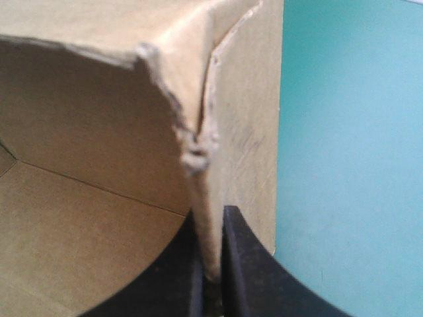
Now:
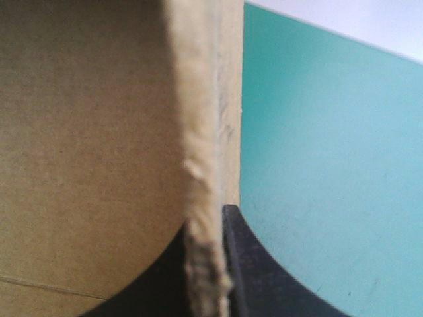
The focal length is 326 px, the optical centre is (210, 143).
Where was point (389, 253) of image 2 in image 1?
out of view
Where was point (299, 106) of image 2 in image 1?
[312, 71]
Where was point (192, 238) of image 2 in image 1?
on the gripper
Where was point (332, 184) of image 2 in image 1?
[362, 182]
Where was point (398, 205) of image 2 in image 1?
out of view
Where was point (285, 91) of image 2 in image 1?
[293, 51]
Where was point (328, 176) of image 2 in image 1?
[356, 170]
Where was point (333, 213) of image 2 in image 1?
[364, 226]
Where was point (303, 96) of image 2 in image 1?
[319, 56]
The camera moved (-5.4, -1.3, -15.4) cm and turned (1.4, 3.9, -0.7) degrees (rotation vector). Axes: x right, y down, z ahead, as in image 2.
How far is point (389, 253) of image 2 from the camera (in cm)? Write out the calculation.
In image 1: out of view, so can't triangulate
Estimated depth ≈ 43.9 cm
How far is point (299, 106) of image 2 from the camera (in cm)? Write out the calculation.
In image 1: (312, 71)
Lens distortion: small
With the camera's turn undone = (312, 71) rotated by (-1.4, -3.9, 0.7) degrees = (288, 82)
Disparity in y = 82 - 106 = -24 px
Pixels from centre = 82 - 143 = -61 px
Depth = (focal length * move down - pixels from centre * move ahead) / disparity = (326 * (-1.3) - (-61) * (-15.4)) / (-24) = (-423.8 - 939.4) / (-24) = -1363.2 / (-24) = 56.8 cm
